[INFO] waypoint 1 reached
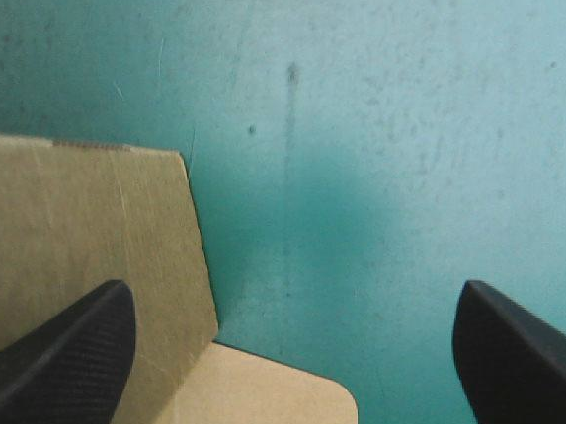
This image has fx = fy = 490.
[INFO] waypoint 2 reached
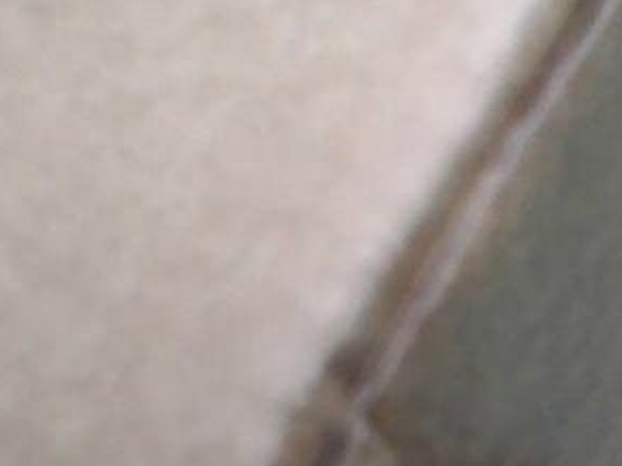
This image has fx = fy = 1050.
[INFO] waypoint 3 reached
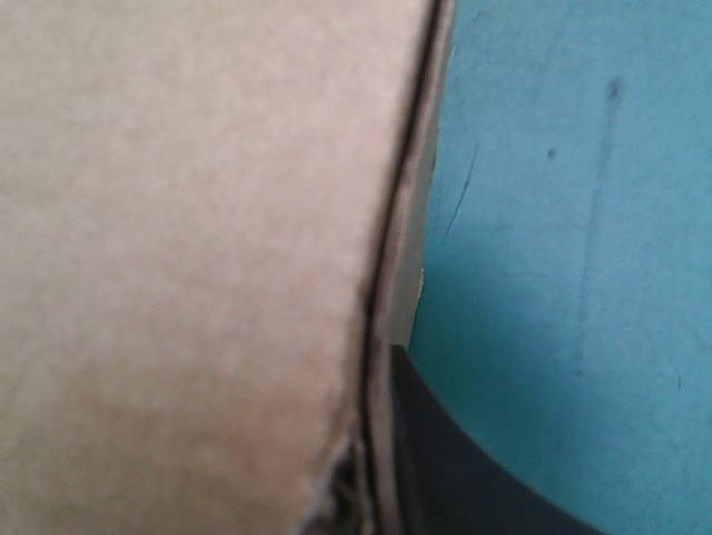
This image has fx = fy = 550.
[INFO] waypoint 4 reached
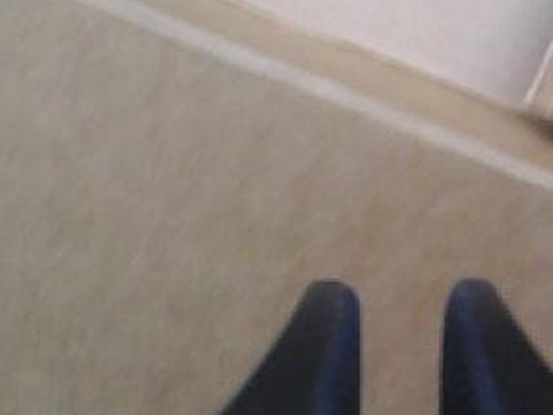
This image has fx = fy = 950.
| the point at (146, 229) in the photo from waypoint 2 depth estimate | 7.7cm. |
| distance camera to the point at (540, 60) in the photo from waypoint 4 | 29.6cm. |
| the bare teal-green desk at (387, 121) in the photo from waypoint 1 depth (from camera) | 25.3cm. |
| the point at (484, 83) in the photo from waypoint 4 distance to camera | 29.9cm. |
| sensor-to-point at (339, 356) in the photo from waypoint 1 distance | 26.7cm. |
